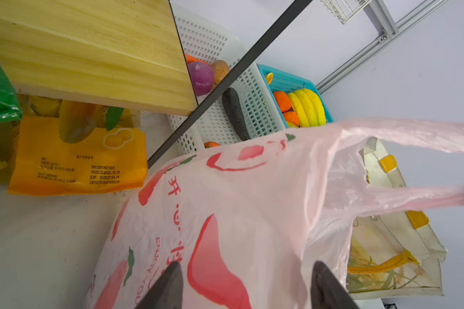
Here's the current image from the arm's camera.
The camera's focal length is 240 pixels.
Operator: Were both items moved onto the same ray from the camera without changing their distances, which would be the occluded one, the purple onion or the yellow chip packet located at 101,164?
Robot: The purple onion
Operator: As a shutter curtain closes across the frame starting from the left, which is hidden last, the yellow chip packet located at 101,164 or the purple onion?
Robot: The purple onion
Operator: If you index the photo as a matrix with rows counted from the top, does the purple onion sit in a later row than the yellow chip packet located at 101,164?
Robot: No
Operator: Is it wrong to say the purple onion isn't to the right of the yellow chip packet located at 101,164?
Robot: Yes
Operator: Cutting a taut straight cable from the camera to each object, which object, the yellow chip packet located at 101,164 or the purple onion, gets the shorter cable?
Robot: The yellow chip packet
